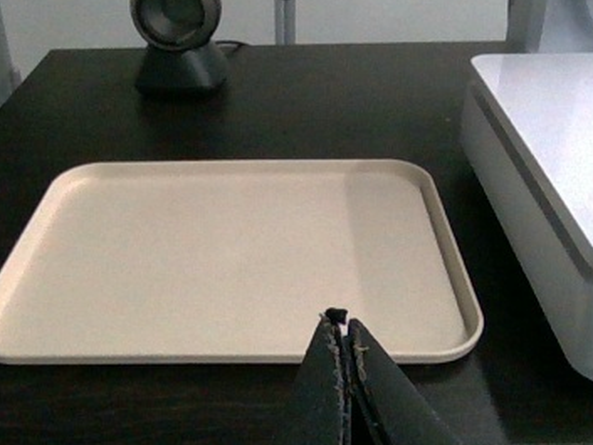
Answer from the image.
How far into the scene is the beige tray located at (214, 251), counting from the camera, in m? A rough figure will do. Around 0.49 meters.
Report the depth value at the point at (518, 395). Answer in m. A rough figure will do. Around 0.38 meters.
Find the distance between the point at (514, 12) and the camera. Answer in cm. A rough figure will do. Around 68 centimeters.
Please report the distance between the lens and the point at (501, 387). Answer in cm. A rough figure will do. Around 38 centimeters.
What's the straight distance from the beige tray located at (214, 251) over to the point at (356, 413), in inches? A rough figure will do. Around 16 inches.
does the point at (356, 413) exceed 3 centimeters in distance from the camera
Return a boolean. True
